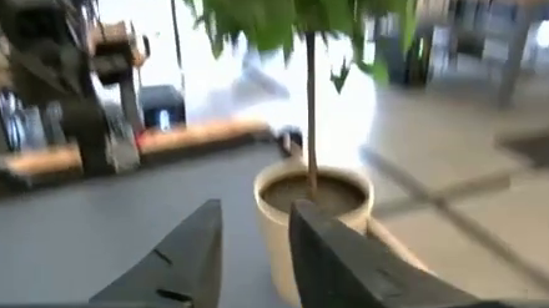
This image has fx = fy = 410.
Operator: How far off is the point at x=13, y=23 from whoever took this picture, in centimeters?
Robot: 45.4 centimeters.
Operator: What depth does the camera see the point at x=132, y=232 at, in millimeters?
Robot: 714 millimeters.
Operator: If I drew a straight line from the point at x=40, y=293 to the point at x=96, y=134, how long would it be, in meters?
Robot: 0.298 meters.
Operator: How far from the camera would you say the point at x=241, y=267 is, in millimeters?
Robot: 626 millimeters.
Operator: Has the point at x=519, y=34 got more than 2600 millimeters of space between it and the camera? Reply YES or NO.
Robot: YES.
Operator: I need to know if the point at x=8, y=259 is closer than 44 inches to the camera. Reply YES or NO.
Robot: YES.
